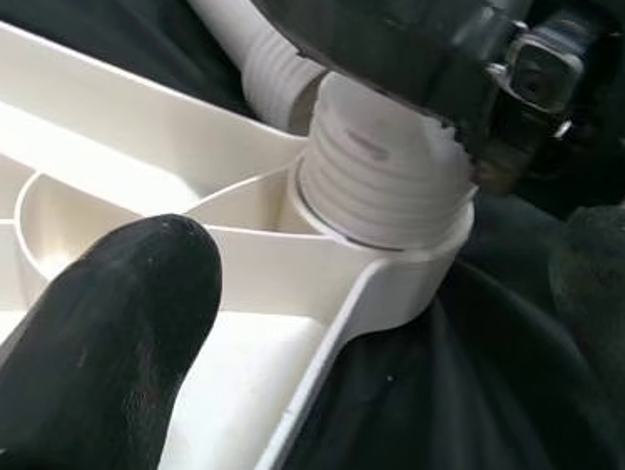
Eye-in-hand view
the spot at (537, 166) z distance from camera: 0.136m
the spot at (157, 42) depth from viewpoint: 0.299m
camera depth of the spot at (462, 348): 0.217m
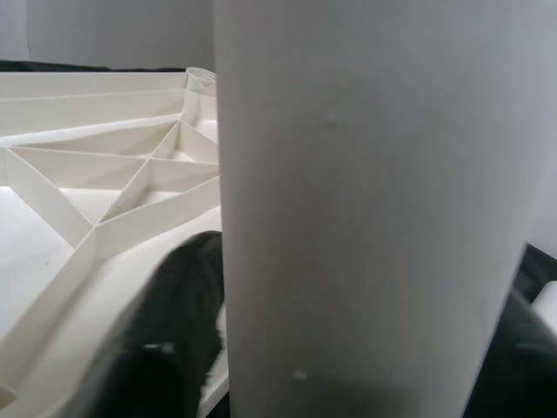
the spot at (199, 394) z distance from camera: 0.068m
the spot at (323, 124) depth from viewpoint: 0.048m
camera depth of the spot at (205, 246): 0.079m
